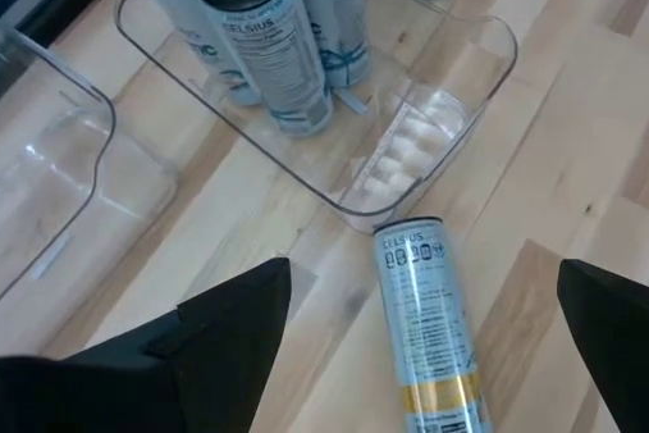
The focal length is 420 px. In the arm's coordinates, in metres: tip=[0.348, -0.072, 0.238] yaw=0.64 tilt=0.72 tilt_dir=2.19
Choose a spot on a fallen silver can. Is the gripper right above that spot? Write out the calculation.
Fallen silver can: pixel (424, 318)
Spot straight below the gripper: (396, 334)
Error right in the image ~ 0.018 m
Error up in the image ~ 0.010 m
Image right, in the arm's axes = (cos(yaw), sin(yaw)) = (cos(0.64), sin(0.64)) = (0.802, 0.597)
Image up, in the arm's axes = (-sin(yaw), cos(yaw)) = (-0.597, 0.802)
Move = error right * image right + error up * image up = 0.018 * (0.802, 0.597) + 0.010 * (-0.597, 0.802) = (0.008, 0.019) m
New position = tip + move = (0.348, -0.072) + (0.008, 0.019) = (0.356, -0.053) m
Length of the move = sqrt(0.008**2 + 0.019**2) = 0.021 m
Lined up (within 0.02 m)? 0.021 >= 0.02, so no
